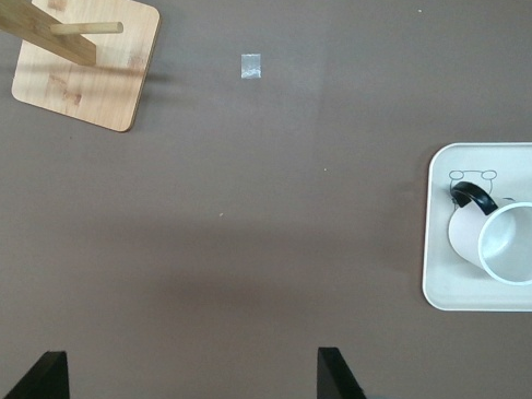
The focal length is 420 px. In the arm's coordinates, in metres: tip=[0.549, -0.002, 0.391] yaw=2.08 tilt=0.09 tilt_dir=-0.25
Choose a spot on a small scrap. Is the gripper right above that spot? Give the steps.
Small scrap: pixel (250, 65)
Where the gripper would land: (232, 201)
Offset right in the picture ≈ 0.028 m
Offset up in the picture ≈ 0.172 m
Picture right, in the arm's axes = (cos(yaw), sin(yaw)) = (cos(2.08), sin(2.08)) = (-0.487, 0.873)
Picture up, in the arm's axes = (-sin(yaw), cos(yaw)) = (-0.873, -0.487)
Move = offset right × picture right + offset up × picture up = 0.028 × (-0.487, 0.873) + 0.172 × (-0.873, -0.487) = (-0.164, -0.059) m
Target = tip + move = (0.549, -0.002) + (-0.164, -0.059) = (0.385, -0.061) m
Distance to move = √((-0.164)² + (-0.059)²) = 0.174 m
Lined up (within 0.02 m)? 0.174 ≥ 0.02, so no
